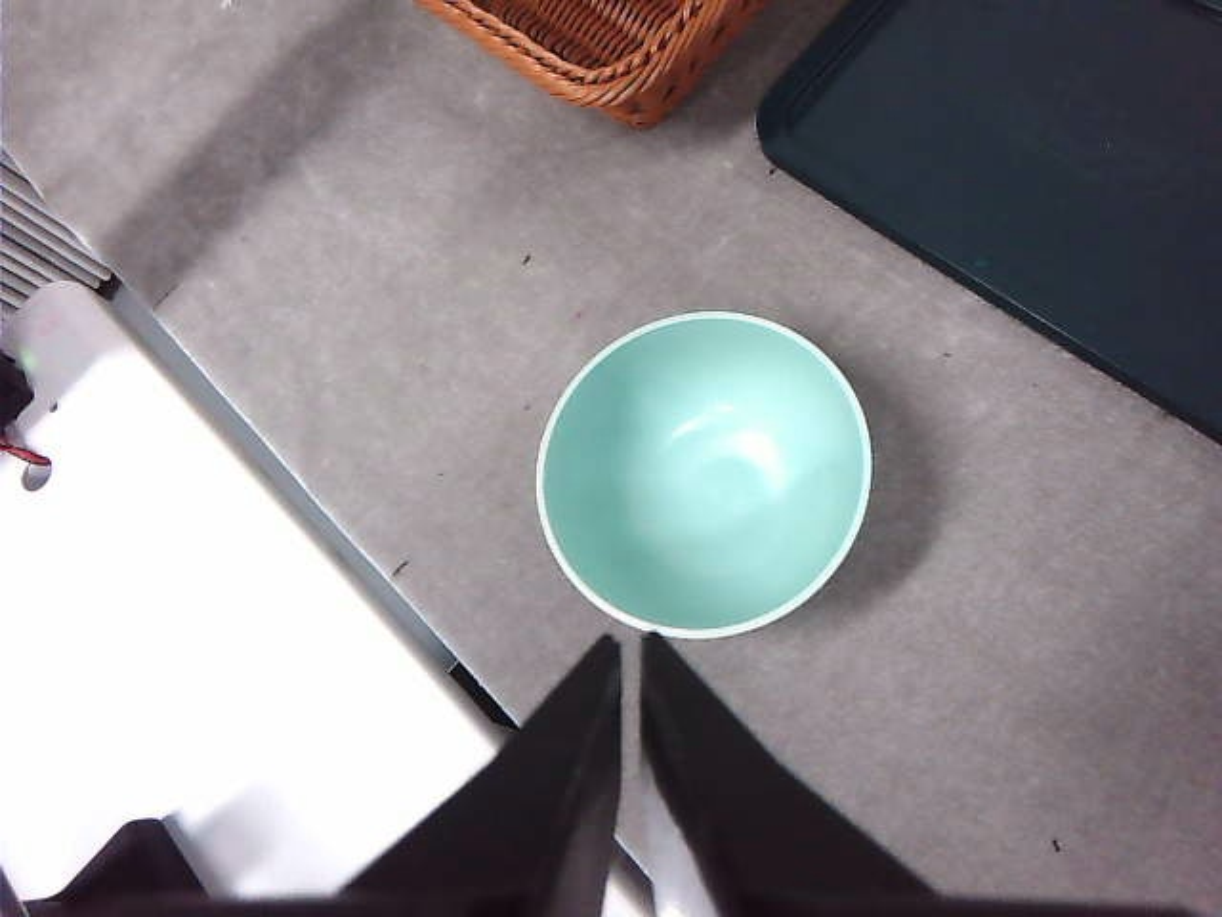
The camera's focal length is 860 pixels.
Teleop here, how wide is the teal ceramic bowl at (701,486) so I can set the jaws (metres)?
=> 0.117 m
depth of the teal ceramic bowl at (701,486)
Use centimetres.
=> 35.5 cm
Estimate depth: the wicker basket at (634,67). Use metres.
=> 0.355 m
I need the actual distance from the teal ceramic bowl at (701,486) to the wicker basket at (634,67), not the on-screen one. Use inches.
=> 6.9 in
